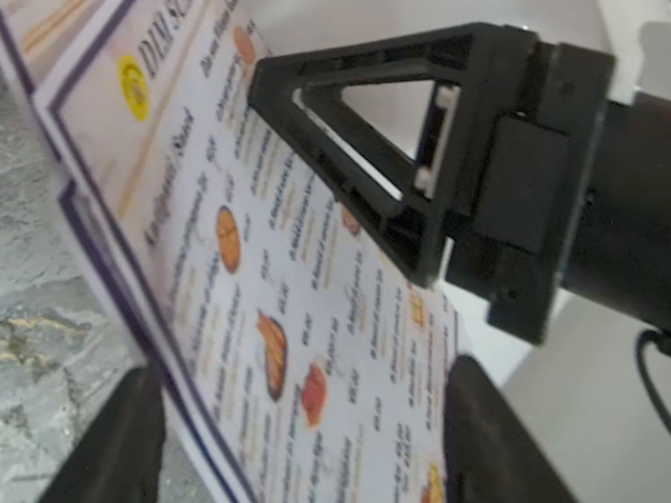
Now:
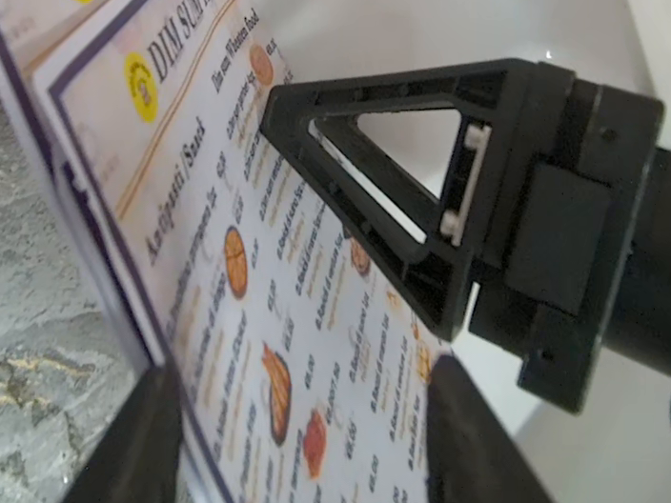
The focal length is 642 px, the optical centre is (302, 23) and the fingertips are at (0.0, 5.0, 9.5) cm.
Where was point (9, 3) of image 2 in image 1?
out of view
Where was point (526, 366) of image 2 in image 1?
[493, 305]
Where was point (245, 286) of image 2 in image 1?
[238, 260]
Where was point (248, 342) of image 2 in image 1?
[243, 312]
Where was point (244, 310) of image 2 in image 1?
[238, 282]
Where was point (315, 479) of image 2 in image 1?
[315, 427]
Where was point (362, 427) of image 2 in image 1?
[364, 373]
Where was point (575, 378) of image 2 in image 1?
[537, 312]
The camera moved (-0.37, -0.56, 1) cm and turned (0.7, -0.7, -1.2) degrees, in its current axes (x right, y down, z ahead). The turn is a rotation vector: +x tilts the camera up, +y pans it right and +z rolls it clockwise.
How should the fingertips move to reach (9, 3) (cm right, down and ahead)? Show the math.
In image 1: out of view, so can't triangulate
Depth ≈ 9.3 cm
Right of the camera = (x - centre x) × depth / focal length = (9 - 302) × 9.3 / 642 = -4.2 cm
Down from the camera = (y - centre y) × depth / focal length = (3 - 23) × 9.3 / 642 = -0.3 cm
Offset = (right, down, depth) - fingertips = (-4.2, -0.3, 9.3) - (0.0, 5.0, 9.5) = (-4.2, -5.3, -0.2) cm
Between the fingers? no
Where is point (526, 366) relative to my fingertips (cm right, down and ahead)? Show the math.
In image 1: (493, 305)
Lens distortion: small
Without the rotation = (493, 305) rotated by (-0.7, 0.7, 1.2) degrees = (497, 320)
Disparity in y = 320 - 366 = -46 px
Pixels from centre = 320 - 23 = 297 px
Depth = (focal length × move down - pixels from centre × move ahead) / disparity = (642 × (-0.56) - 297 × 1) / (-46) = (-359.52 - 297) / (-46) = -656.52 / (-46) = 14.3 cm
Right of the camera ≈ 5.0 cm
Down from the camera ≈ 7.2 cm
Offset = (right, down, depth) - fingertips = (5.0, 7.2, 14.3) - (0.0, 5.0, 9.5) = (5.0, 2.2, 4.8) cm
Between the fingers? no
